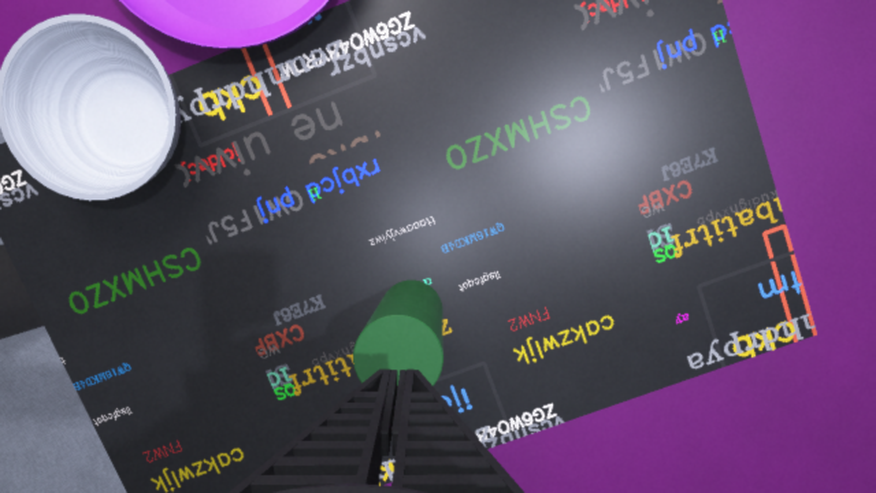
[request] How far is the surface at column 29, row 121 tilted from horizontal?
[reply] roughly 62 degrees
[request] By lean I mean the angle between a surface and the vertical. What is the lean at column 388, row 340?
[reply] roughly 90 degrees
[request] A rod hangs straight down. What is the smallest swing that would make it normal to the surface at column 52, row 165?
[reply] roughly 63 degrees
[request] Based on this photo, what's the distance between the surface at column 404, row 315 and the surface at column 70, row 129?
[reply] roughly 214mm
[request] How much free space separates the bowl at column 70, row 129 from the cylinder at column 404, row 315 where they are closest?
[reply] roughly 127mm
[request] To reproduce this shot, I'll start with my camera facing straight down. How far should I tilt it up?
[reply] roughly 6 degrees
